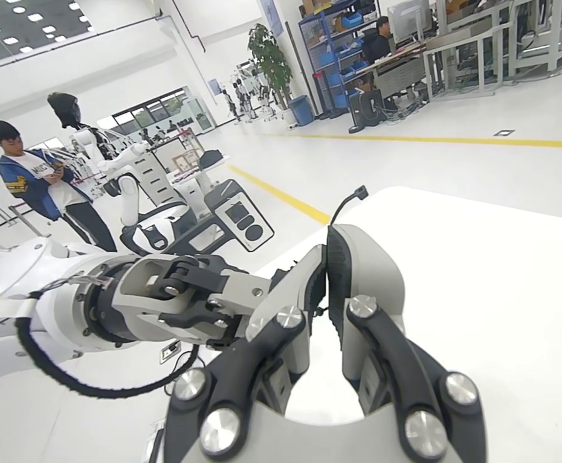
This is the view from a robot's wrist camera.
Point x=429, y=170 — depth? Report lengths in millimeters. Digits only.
2071
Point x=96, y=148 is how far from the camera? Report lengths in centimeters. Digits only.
244.4
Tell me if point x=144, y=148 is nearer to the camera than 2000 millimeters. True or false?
false
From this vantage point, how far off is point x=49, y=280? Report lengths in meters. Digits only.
0.240
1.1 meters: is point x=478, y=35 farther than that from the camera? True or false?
true
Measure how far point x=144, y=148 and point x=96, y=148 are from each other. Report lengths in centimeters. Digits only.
40.8
